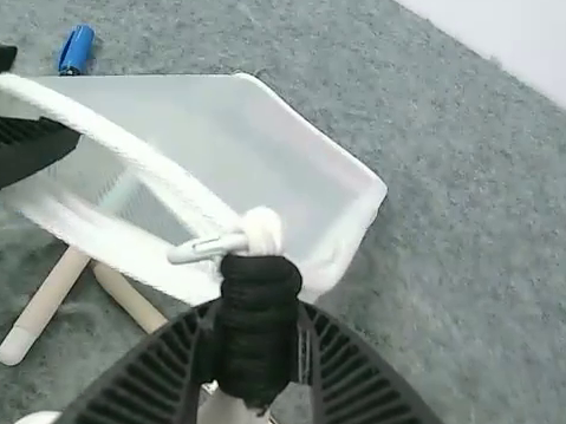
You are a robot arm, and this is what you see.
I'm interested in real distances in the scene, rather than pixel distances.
spatial distance the spot at pixel (412, 84) to the spot at pixel (456, 360) ... 8.6 inches
dist the spot at pixel (62, 260) to the spot at pixel (401, 266) ... 7.7 inches
the spot at pixel (456, 360) z-depth ... 12.1 inches
